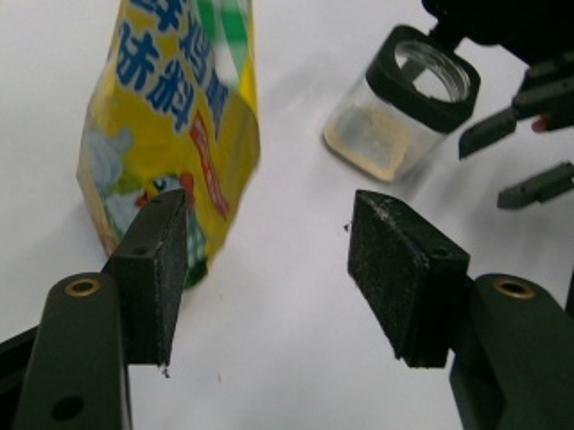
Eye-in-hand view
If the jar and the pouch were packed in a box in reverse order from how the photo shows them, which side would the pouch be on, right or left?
Right

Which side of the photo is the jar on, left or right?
Right

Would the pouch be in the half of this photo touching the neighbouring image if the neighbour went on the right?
No

